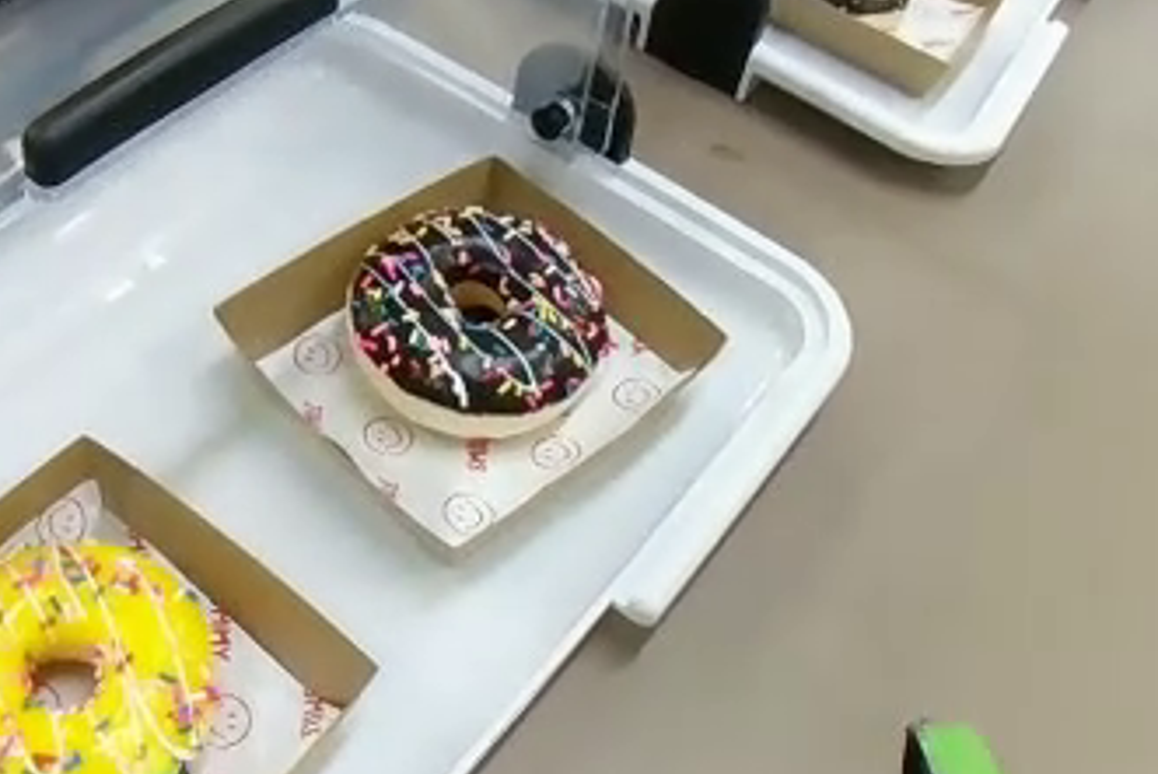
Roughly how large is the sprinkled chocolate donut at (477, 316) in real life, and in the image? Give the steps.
True size ≈ 8.9 cm
Edges: (392, 235), (565, 408)
Size in the image = sqrt((565 - 392)^2 + (408 - 235)^2) = 245 px
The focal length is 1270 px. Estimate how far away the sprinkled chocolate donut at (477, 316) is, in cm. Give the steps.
Depth = focal length * true size / size in the image = 1270 * 8.9 / 245 = 46.1 cm
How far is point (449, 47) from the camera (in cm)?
58.1
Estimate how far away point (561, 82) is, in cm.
50.6
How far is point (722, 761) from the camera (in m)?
0.402
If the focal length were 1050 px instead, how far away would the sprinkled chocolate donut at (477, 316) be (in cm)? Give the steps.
Depth = focal length * true size / size in the image = 1050 * 8.9 / 245 = 38.1 cm
